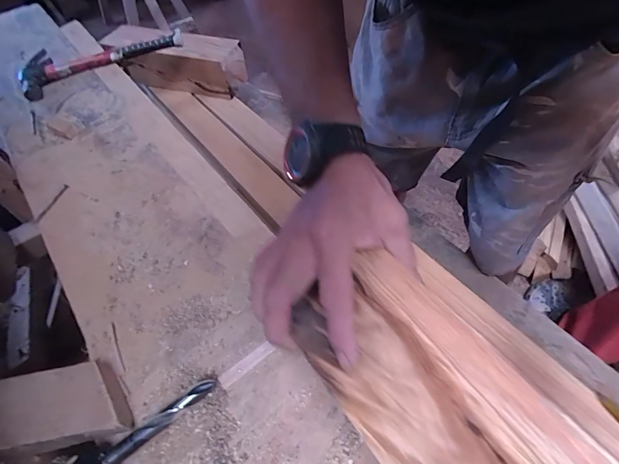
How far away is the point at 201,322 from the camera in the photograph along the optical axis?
1.290ft

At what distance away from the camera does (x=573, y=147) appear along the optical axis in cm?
40.9

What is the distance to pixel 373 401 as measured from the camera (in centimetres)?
22.6

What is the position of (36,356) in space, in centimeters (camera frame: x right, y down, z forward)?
(-52.8, 24.0, 64.6)

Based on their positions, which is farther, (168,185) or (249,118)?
(249,118)

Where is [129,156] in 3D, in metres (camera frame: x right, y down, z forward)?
(-0.292, -0.122, 0.551)

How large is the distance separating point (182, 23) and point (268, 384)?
6.185 ft

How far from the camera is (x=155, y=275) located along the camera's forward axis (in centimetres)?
43.2

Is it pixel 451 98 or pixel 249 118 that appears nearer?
pixel 451 98

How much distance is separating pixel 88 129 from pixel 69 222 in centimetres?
20.5

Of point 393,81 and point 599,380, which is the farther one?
point 599,380

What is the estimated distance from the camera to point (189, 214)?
484 mm

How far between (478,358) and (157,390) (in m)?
0.307

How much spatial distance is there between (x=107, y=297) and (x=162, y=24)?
67.52 inches

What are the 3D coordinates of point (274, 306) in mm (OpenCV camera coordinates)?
(-26, 57, 256)

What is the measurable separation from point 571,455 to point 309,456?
0.213 m

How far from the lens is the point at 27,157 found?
0.562 m

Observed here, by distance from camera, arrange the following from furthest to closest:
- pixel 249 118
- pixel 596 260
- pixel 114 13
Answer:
pixel 114 13
pixel 596 260
pixel 249 118

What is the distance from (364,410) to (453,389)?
0.194ft

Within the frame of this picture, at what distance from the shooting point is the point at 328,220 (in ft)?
0.818

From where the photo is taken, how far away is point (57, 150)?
0.566 metres

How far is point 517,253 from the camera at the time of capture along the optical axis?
1.881 ft

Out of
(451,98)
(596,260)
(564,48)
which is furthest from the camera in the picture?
(596,260)
